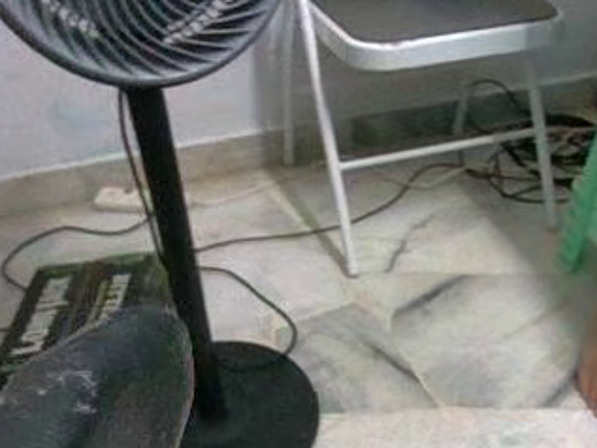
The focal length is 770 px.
(1) the depth at the spot at pixel 402,403 in centimeters? Number only.
Solution: 105.0
(2) Where along the depth axis is the spot at pixel 304,273, counting from the camera in centimeters? Number only.
Solution: 128.6
(3) How much extra distance from the camera does the spot at pixel 25,249 have compared with the spot at pixel 89,349 in centimeters? Number only.
Solution: 128.7
(4) In this picture, how far from the camera is the spot at pixel 53,309 in centimeters? Number only.
Solution: 103.7
(5) Is it the spot at pixel 505,411 or the spot at pixel 87,34 that's farther from the camera?
Solution: spot at pixel 505,411
